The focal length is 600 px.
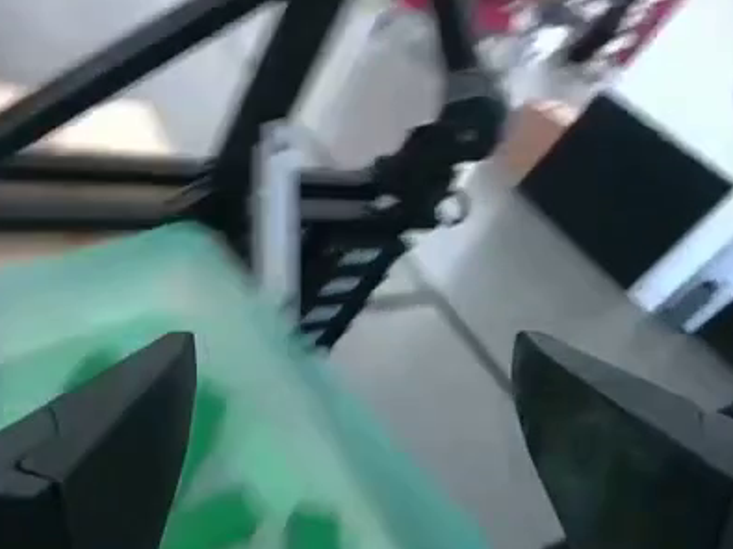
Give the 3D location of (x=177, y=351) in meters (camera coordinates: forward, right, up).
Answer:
(0.092, -0.030, -0.012)

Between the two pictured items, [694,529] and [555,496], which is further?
[555,496]

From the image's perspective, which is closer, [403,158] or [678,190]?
[403,158]

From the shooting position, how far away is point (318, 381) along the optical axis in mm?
399

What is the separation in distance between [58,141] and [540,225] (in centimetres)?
319.4

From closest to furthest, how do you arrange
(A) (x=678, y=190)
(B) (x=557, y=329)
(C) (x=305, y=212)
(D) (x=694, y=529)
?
(D) (x=694, y=529)
(C) (x=305, y=212)
(B) (x=557, y=329)
(A) (x=678, y=190)

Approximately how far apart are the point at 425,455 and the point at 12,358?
1.540 metres

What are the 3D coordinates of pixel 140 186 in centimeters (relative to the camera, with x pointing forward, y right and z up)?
(45.6, -17.8, 6.9)

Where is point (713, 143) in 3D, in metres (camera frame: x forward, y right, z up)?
(2.950, 1.609, 0.614)

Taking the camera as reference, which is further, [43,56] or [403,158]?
[43,56]

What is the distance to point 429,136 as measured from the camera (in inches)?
23.76

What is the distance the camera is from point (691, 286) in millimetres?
3162

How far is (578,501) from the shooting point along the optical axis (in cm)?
8.9

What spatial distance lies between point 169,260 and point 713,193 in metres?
3.126

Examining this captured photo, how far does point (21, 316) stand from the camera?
325mm

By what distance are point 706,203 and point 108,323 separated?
3.182 meters

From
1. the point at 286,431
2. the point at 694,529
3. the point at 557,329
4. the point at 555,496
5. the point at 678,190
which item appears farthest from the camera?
the point at 678,190

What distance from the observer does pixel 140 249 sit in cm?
38.2

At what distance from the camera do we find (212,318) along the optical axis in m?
0.402

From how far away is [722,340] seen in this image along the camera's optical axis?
322.3 cm

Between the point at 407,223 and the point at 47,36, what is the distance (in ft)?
6.816

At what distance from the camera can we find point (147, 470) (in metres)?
0.079

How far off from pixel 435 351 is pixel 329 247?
5.206 ft
